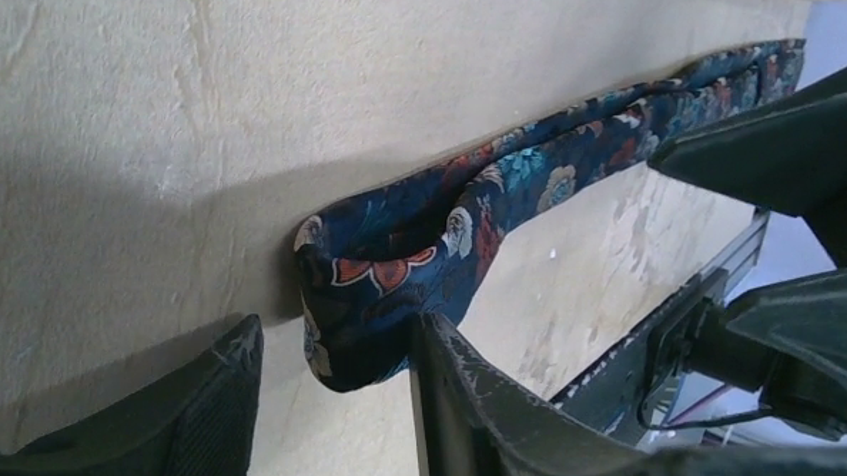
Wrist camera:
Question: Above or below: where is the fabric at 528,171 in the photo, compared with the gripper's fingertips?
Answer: Above

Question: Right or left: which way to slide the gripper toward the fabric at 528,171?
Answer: Right

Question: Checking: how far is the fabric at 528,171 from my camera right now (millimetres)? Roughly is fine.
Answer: Approx. 219 millimetres

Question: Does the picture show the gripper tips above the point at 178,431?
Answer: Yes

